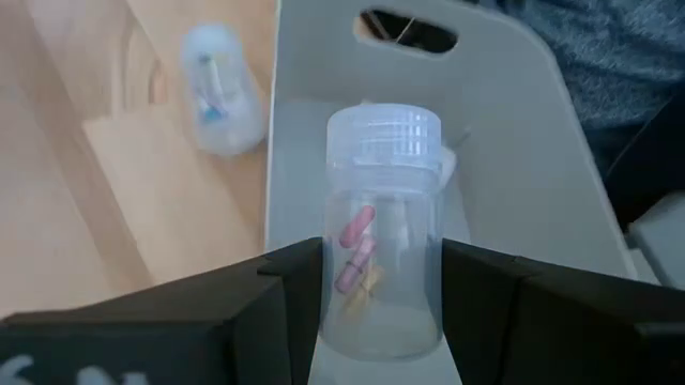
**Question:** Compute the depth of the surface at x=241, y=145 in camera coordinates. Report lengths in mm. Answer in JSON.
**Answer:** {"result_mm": 179}

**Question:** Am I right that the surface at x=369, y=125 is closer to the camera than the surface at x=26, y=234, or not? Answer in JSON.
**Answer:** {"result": true}

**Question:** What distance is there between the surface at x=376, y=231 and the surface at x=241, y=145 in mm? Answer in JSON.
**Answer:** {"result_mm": 113}

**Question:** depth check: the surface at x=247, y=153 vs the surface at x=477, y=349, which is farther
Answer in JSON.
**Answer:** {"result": "surface at x=247, y=153"}

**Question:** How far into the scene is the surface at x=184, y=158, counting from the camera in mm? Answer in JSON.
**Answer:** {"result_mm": 167}

